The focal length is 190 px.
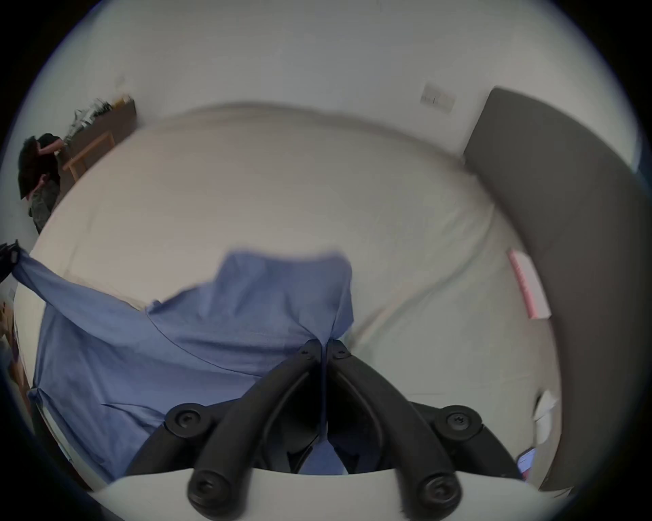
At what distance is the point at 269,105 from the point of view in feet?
2.519

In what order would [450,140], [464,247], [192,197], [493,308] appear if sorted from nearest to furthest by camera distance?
1. [493,308]
2. [192,197]
3. [464,247]
4. [450,140]

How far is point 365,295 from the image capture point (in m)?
0.255

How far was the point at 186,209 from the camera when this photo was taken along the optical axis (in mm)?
300

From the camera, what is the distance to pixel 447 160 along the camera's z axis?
0.714m

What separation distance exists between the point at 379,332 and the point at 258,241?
8.45 inches

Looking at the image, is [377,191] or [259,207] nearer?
[259,207]

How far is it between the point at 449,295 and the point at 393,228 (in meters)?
0.157

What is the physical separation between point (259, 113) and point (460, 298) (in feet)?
3.430

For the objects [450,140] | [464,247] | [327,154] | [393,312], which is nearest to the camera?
[393,312]

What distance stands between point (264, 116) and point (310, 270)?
82.9 cm

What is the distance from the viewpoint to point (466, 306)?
0.878 feet

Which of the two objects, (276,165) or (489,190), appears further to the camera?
(489,190)

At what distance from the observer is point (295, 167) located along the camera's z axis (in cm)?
42.2

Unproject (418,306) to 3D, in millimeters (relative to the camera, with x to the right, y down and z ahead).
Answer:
(136, 67, 256)

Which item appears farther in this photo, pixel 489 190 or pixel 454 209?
pixel 489 190

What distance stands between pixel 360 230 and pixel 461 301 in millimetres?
217

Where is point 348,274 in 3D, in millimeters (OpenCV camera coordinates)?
(31, 19, 266)

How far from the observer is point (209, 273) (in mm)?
237

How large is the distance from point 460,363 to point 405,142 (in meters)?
0.867

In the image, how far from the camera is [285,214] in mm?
322

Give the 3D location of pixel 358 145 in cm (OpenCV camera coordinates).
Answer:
(10.9, -39.0, 57.2)

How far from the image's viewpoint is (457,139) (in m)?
0.749
